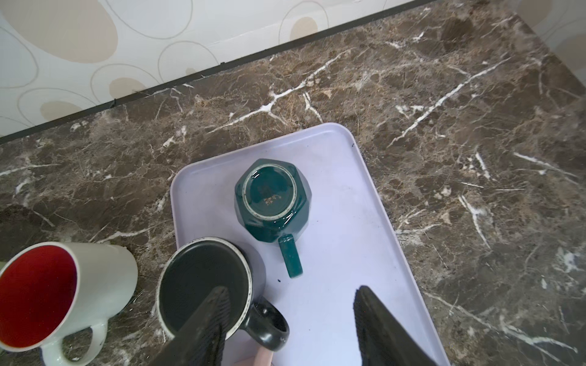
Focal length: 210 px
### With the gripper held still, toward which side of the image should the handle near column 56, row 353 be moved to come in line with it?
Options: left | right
right

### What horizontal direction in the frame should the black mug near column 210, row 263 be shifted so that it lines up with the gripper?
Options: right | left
right

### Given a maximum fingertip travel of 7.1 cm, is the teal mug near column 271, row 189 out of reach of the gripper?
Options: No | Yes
Yes

